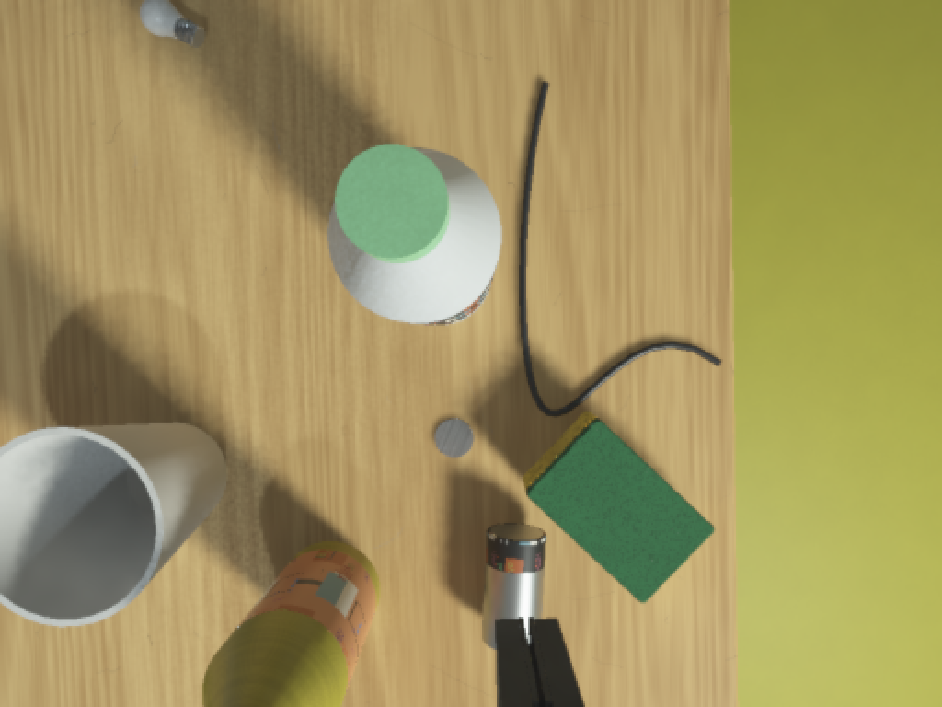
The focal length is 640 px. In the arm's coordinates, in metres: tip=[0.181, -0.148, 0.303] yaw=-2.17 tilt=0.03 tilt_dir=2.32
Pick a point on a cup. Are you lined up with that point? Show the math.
Cup: at (98, 514)
Where the gripper would land: (496, 456)
Error right in the image ~ -0.214 m
Error up in the image ~ -0.019 m
Image right, in the arm's axes = (cos(yaw), sin(yaw)) = (cos(-2.17), sin(-2.17)) = (-0.564, -0.826)
Image up, in the arm's axes = (-sin(yaw), cos(yaw)) = (0.826, -0.564)
Move = error right * image right + error up * image up = -0.214 * (-0.564, -0.826) + (-0.019) * (0.826, -0.564) = (0.105, 0.187) m
Goal = tip + move = (0.181, -0.148) + (0.105, 0.187) = (0.286, 0.039) m
Distance to move = sqrt(0.105**2 + 0.187**2) = 0.214 m
Lined up (within 0.02 m)? 0.214 >= 0.02, so no
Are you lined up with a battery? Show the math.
Battery: at (512, 575)
Where the gripper would land: (496, 456)
Error right in the image ~ 0.006 m
Error up in the image ~ -0.057 m
Image right, in the arm's axes = (cos(yaw), sin(yaw)) = (cos(-2.17), sin(-2.17)) = (-0.564, -0.826)
Image up, in the arm's axes = (-sin(yaw), cos(yaw)) = (0.826, -0.564)
Move = error right * image right + error up * image up = 0.006 * (-0.564, -0.826) + (-0.057) * (0.826, -0.564) = (-0.050, 0.027) m
Goal = tip + move = (0.181, -0.148) + (-0.050, 0.027) = (0.131, -0.121) m
Distance to move = sqrt((-0.050)**2 + 0.027**2) = 0.057 m
Lined up (within 0.02 m)? 0.057 >= 0.02, so no
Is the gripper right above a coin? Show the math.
Coin: at (453, 437)
Where the gripper would land: (496, 456)
Error right in the image ~ -0.025 m
Error up in the image ~ 0.012 m
Image right, in the arm's axes = (cos(yaw), sin(yaw)) = (cos(-2.17), sin(-2.17)) = (-0.564, -0.826)
Image up, in the arm's axes = (-sin(yaw), cos(yaw)) = (0.826, -0.564)
Move = error right * image right + error up * image up = -0.025 * (-0.564, -0.826) + 0.012 * (0.826, -0.564) = (0.024, 0.014) m
Goal = tip + move = (0.181, -0.148) + (0.024, 0.014) = (0.205, -0.134) m
Distance to move = sqrt(0.024**2 + 0.014**2) = 0.028 m
Lined up (within 0.02 m)? 0.028 >= 0.02, so no
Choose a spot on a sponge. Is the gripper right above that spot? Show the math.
Sponge: at (615, 507)
Where the gripper would land: (496, 456)
Error right in the image ~ 0.060 m
Error up in the image ~ -0.021 m
Image right, in the arm's axes = (cos(yaw), sin(yaw)) = (cos(-2.17), sin(-2.17)) = (-0.564, -0.826)
Image up, in the arm's axes = (-sin(yaw), cos(yaw)) = (0.826, -0.564)
Move = error right * image right + error up * image up = 0.060 * (-0.564, -0.826) + (-0.021) * (0.826, -0.564) = (-0.051, -0.038) m
Goal = tip + move = (0.181, -0.148) + (-0.051, -0.038) = (0.130, -0.186) m
Distance to move = sqrt((-0.051)**2 + (-0.038)**2) = 0.064 m
Lined up (within 0.02 m)? 0.064 >= 0.02, so no
